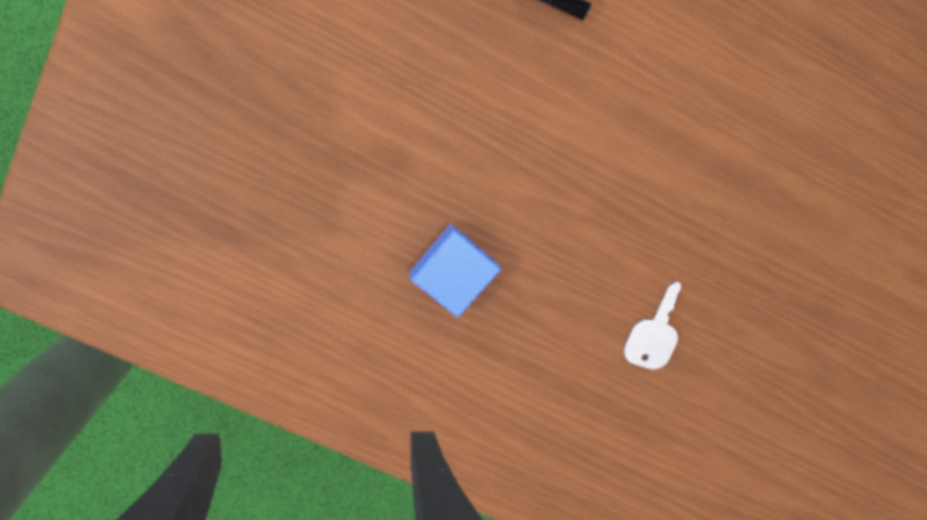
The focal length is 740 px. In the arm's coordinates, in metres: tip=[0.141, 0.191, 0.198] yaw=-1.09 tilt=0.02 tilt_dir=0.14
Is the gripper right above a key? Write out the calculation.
Key: pixel (653, 334)
Where the gripper would land: (345, 224)
Gap right in the picture ≈ 0.144 m
Gap up in the picture ≈ -0.053 m
Picture right, in the arm's axes = (cos(yaw), sin(yaw)) = (cos(-1.09), sin(-1.09)) = (0.462, -0.887)
Picture up, in the arm's axes = (-sin(yaw), cos(yaw)) = (0.887, 0.462)
Move = gap right × picture right + gap up × picture up = 0.144 × (0.462, -0.887) + (-0.053) × (0.887, 0.462) = (0.020, -0.152) m
Goal = tip + move = (0.141, 0.191) + (0.020, -0.152) = (0.161, 0.039) m
Length of the move = √(0.020² + (-0.152)²) = 0.153 m
Lined up (within 0.02 m)? 0.153 ≥ 0.02, so no
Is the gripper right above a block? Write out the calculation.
Block: pixel (455, 270)
Where the gripper would land: (345, 224)
Gap right in the picture ≈ 0.048 m
Gap up in the picture ≈ -0.018 m
Picture right, in the arm's axes = (cos(yaw), sin(yaw)) = (cos(-1.09), sin(-1.09)) = (0.462, -0.887)
Picture up, in the arm's axes = (-sin(yaw), cos(yaw)) = (0.887, 0.462)
Move = gap right × picture right + gap up × picture up = 0.048 × (0.462, -0.887) + (-0.018) × (0.887, 0.462) = (0.006, -0.051) m
Goal = tip + move = (0.141, 0.191) + (0.006, -0.051) = (0.147, 0.140) m
Length of the move = √(0.006² + (-0.051)²) = 0.051 m
Lined up (within 0.02 m)? 0.051 ≥ 0.02, so no
